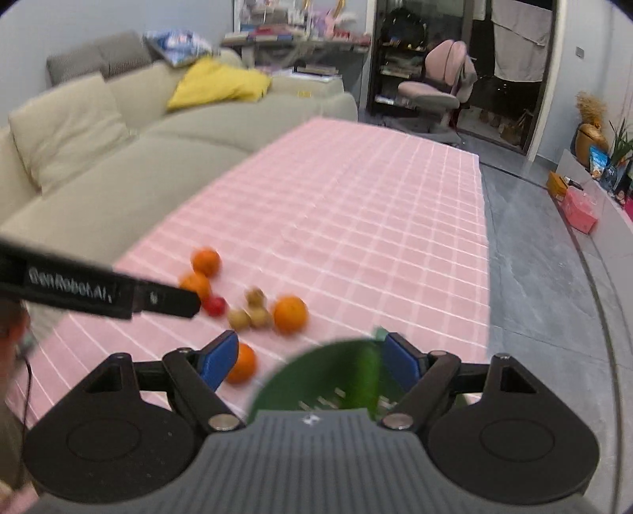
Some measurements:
### checking depth order, the surface at <420, 296> or the pink chair at <439, 87> nearer the camera?
The surface at <420, 296>

### Depth-wise, how much farther is the yellow cushion at <222, 85> than the beige sofa at <99, 157>? Answer in centimetres.
39.6 centimetres

### Please report the distance between the lens and the green bowl at <328, 375>. Answer in centimetres.
28.2 centimetres

### depth of the surface at <516, 155>
Answer in centimetres.
219.5 centimetres

### Checking: how far is the surface at <202, 161> from the green bowl at <328, 375>? Answer in centimetres.
68.9 centimetres

